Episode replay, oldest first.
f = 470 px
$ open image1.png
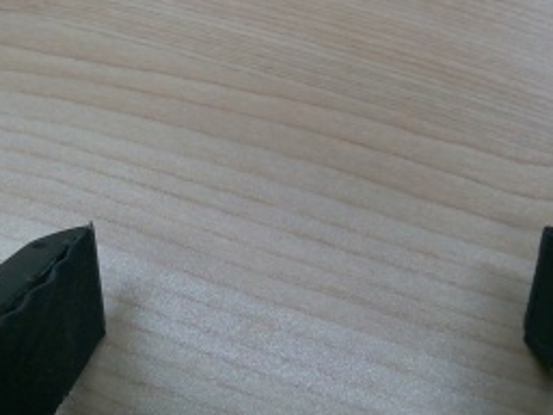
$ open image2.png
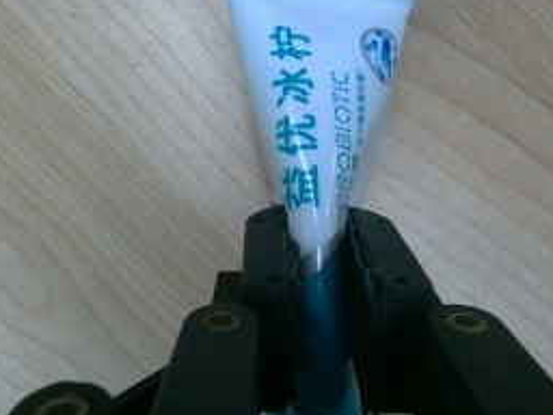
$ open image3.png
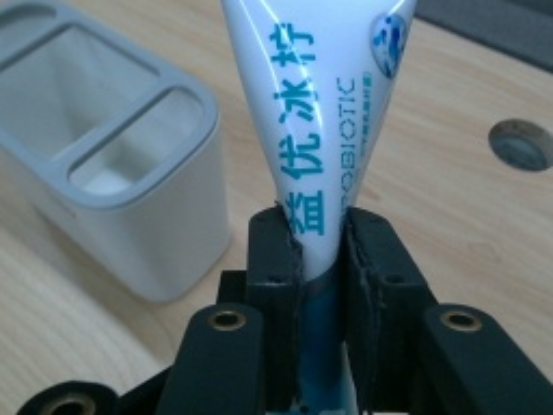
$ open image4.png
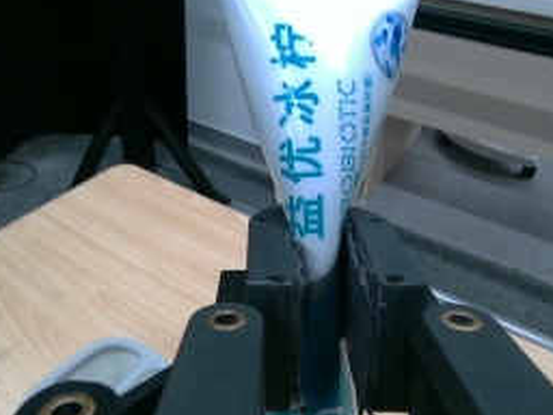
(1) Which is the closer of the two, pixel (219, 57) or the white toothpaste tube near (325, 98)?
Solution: the white toothpaste tube near (325, 98)
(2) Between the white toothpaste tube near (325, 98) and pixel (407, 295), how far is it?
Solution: 1.5 in
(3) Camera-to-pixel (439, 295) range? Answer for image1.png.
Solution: 4.2 in
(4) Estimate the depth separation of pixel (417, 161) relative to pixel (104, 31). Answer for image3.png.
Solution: 3.8 in
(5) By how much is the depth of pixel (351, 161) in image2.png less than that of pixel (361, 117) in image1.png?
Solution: 1.4 in
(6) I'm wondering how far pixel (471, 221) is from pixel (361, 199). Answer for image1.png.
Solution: 1.1 in
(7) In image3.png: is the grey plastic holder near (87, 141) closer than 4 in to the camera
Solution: nope
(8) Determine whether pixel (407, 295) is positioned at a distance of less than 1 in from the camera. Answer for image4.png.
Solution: nope
